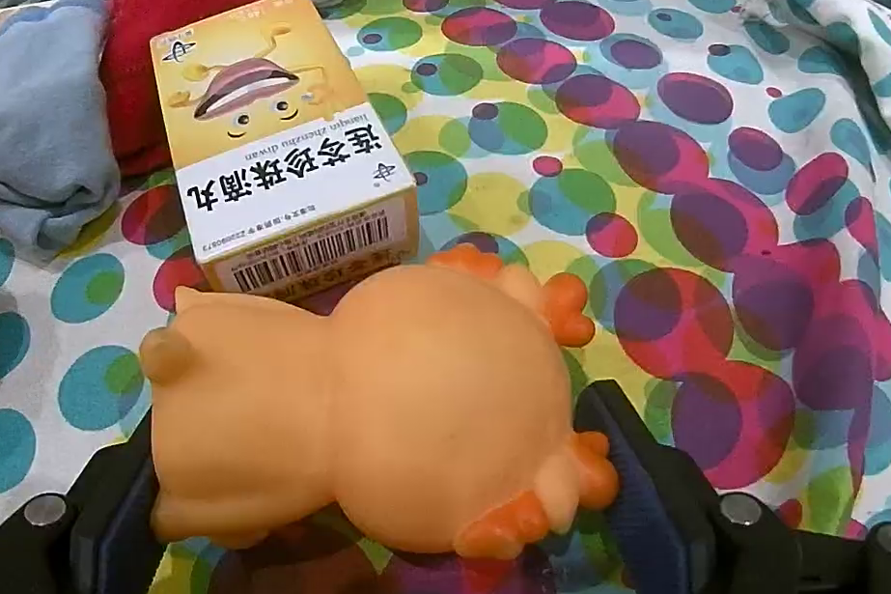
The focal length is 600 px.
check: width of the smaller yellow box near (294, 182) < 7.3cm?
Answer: yes
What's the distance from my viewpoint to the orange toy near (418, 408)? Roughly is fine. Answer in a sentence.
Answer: In camera coordinates, the orange toy near (418, 408) has a depth of 8cm.
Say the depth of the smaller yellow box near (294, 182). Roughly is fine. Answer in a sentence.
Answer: The image puts the smaller yellow box near (294, 182) at a depth of 13cm.
